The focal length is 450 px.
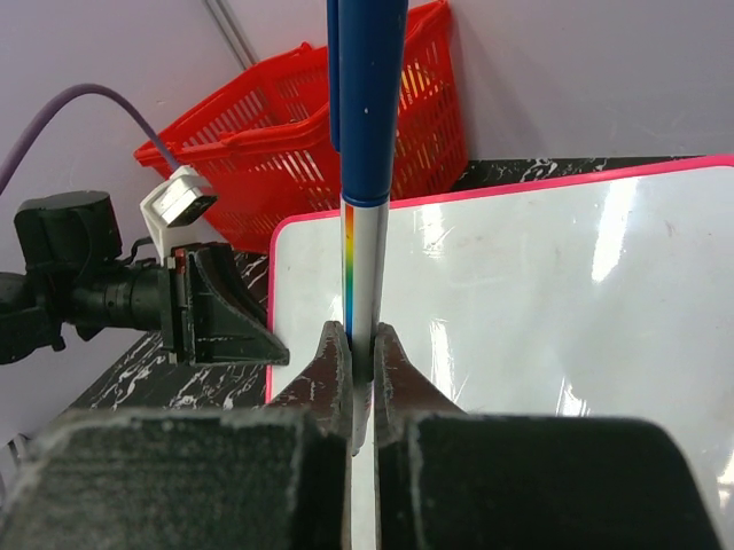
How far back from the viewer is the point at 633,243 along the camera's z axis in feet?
0.814

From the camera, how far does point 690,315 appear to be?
22.9 cm

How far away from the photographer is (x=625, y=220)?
25.1 cm

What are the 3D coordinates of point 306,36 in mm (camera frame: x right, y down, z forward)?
(-110, -415, 758)

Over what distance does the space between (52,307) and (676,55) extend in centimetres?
65.7

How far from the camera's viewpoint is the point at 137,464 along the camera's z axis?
3.1cm

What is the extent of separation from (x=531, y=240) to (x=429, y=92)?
38.7 centimetres

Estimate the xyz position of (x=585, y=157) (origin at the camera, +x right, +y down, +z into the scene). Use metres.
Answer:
(0.296, -0.169, 0.617)

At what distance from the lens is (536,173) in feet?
2.093

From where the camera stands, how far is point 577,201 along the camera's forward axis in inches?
10.49

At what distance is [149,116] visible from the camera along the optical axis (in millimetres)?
769

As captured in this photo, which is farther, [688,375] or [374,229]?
[688,375]

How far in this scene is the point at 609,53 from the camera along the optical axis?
0.511m

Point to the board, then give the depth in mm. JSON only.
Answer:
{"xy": [551, 264], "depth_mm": 270}

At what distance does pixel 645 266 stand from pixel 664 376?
0.059m

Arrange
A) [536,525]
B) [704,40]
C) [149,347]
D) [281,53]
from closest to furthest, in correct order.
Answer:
[536,525], [704,40], [149,347], [281,53]

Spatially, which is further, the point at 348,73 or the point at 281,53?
the point at 281,53

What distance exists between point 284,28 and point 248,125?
18.3 cm
